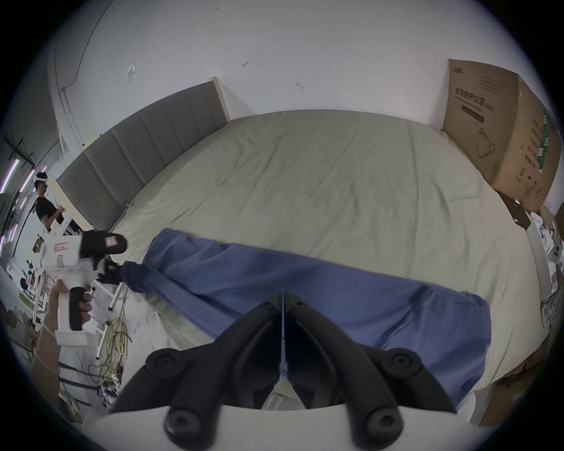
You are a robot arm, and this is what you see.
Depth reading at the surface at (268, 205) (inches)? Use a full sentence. Measured from the camera, the surface at (268, 205) is 13.6 inches away.
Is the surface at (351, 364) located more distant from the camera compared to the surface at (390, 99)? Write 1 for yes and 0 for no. 0
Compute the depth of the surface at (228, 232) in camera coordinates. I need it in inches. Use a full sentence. The camera is separated from the surface at (228, 232) by 12.4 inches.
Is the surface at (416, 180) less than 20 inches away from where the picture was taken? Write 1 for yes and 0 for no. 1
